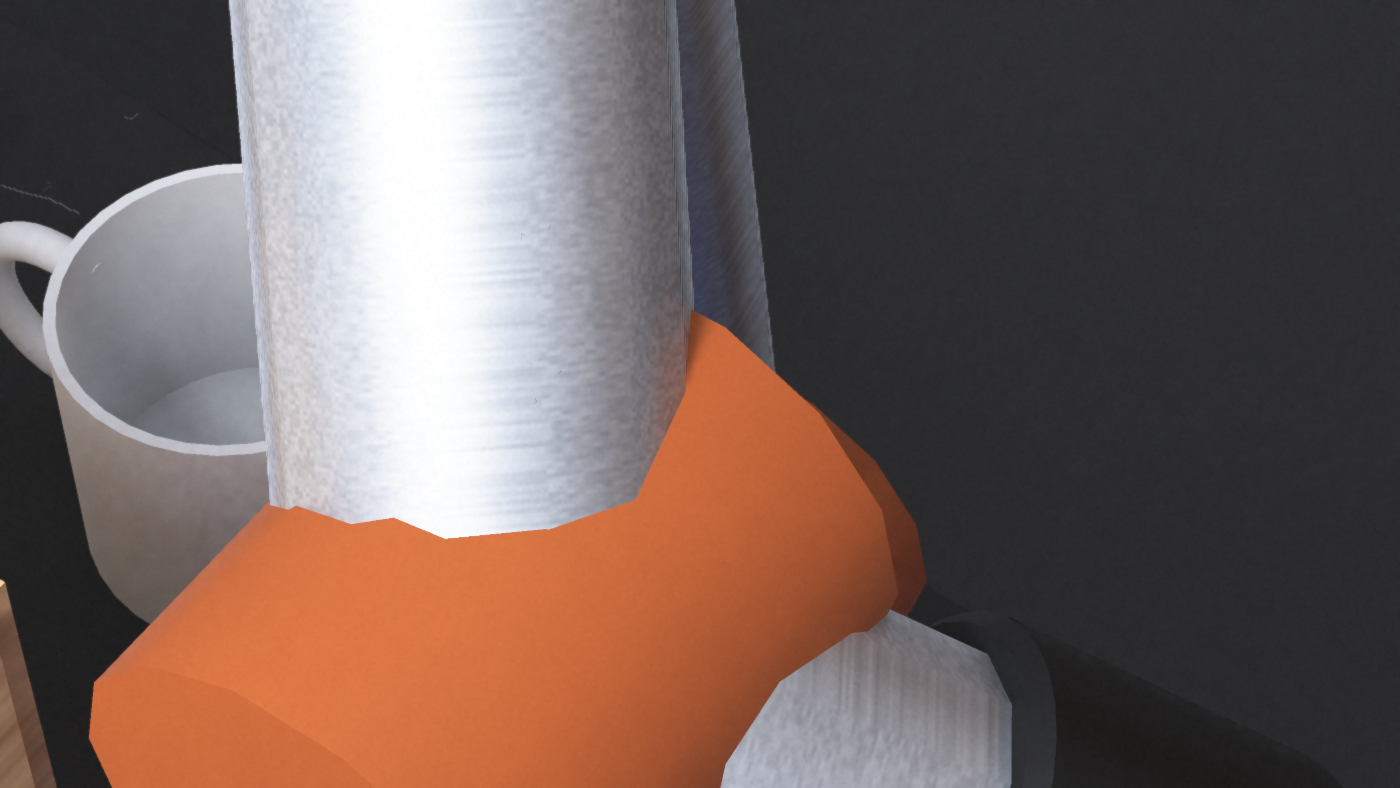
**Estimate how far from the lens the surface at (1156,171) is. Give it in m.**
1.81 m.

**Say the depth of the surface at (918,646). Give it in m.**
0.50 m.

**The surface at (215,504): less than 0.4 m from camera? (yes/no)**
No.

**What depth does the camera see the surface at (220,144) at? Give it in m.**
1.81 m.

